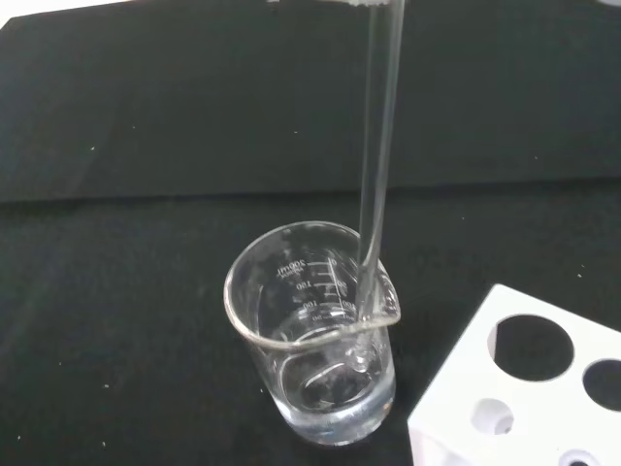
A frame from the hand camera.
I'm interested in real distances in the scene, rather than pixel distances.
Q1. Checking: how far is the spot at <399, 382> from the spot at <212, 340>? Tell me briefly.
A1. Just about 11.4 centimetres.

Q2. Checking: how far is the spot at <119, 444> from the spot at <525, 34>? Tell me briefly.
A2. Just about 44.7 centimetres.

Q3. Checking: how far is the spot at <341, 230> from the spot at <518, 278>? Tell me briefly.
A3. Just about 13.6 centimetres.

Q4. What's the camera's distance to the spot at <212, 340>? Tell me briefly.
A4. About 35.5 centimetres from the camera.

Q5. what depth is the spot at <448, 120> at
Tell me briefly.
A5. Looks like 45.4 centimetres.

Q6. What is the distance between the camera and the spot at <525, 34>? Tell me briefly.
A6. Close to 51.4 centimetres.

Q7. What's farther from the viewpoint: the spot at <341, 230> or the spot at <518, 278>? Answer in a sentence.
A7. The spot at <518, 278> lies farther out.

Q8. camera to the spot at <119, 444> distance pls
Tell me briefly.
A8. 32.0 centimetres.

